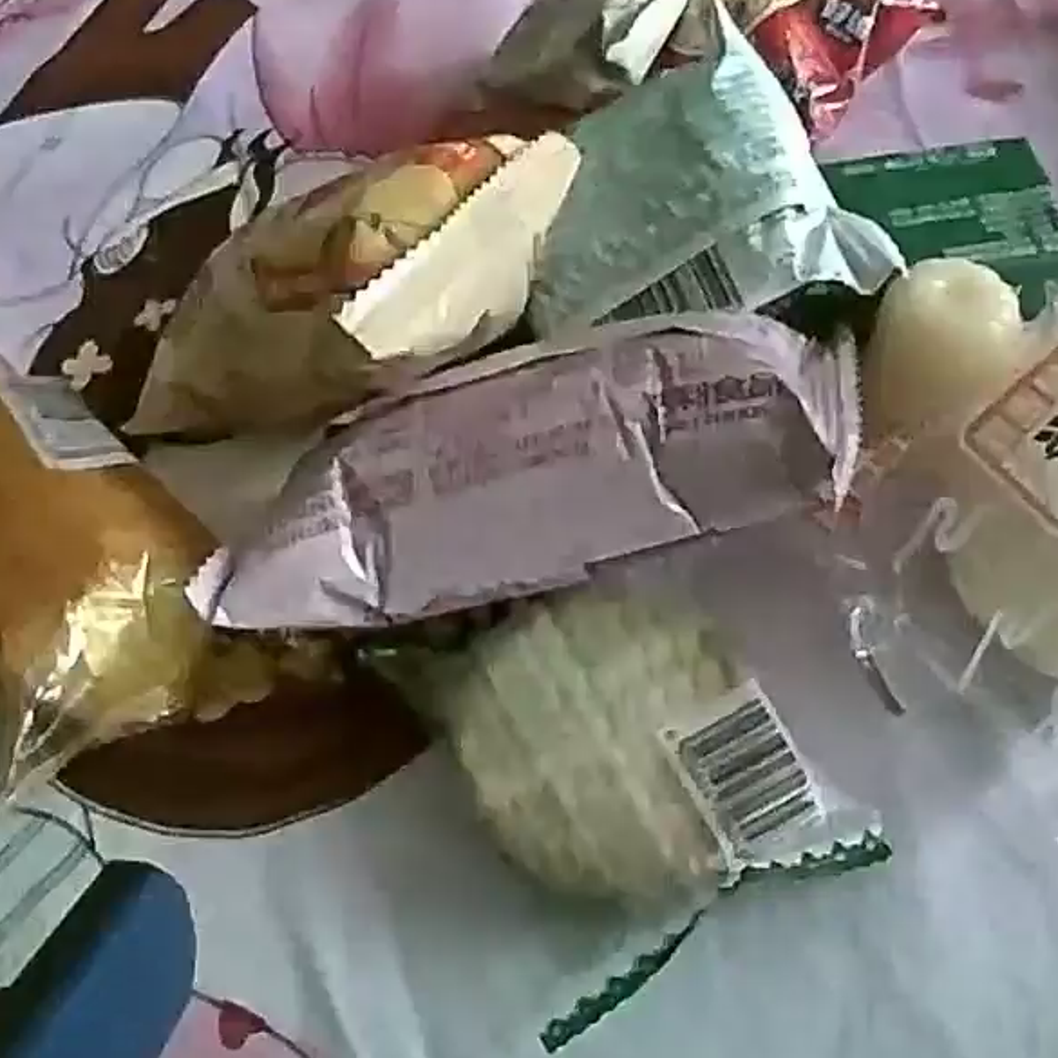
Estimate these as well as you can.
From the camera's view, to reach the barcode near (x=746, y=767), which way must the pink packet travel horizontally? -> right
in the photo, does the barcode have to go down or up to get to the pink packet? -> up
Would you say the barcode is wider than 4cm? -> no
